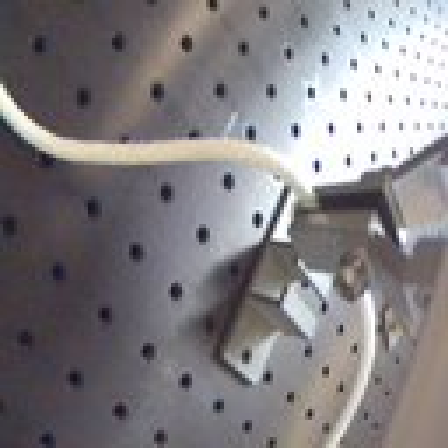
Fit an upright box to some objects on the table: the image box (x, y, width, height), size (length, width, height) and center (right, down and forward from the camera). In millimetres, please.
metal bracket: [220, 242, 98, 143]; [54, 37, 29]; [28, 39, 188] mm

